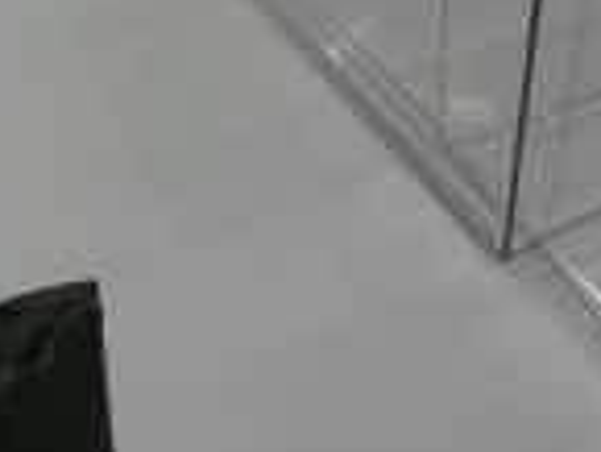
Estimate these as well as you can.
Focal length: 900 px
Operator: How far is the spot at pixel (x=503, y=267) located from the spot at pixel (x=72, y=26) (cm)? Tell me briefly.
Robot: About 16.8 cm.
Operator: Which is closer: the spot at pixel (x=122, y=250), the spot at pixel (x=395, y=391)? Answer in a sentence.
Robot: It looks like the spot at pixel (x=395, y=391) is nearer.
Operator: Say whether the spot at pixel (x=341, y=22) sits closer to the lens than the spot at pixel (x=172, y=358) does.
Robot: No.
Operator: Check if the spot at pixel (x=72, y=26) is closer to camera than the spot at pixel (x=503, y=267).
Robot: No.
Operator: Estimate the camera's range to the spot at pixel (x=31, y=263). In cm, please. Tell me briefly.
Robot: About 23.0 cm.
